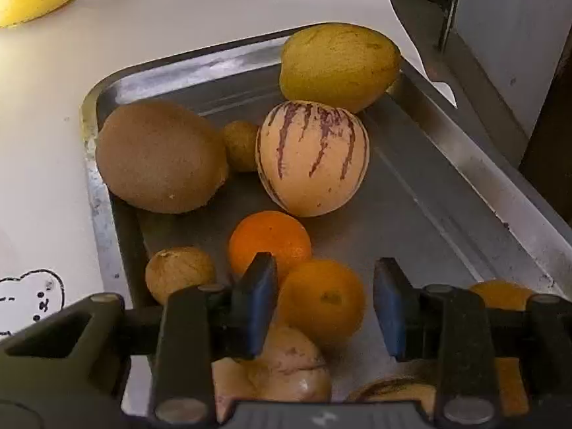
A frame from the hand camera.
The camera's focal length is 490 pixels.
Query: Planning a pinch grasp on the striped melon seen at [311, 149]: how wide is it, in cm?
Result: Around 5.0 centimeters.
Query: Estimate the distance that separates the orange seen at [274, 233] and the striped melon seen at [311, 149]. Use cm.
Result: Around 3.9 centimeters.
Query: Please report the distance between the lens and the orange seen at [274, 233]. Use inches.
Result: Around 7.6 inches.
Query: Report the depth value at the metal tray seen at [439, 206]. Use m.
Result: Around 0.242 meters.
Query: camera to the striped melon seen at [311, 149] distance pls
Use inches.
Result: Around 8.1 inches.
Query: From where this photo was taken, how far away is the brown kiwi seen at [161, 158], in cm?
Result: Around 20.5 centimeters.
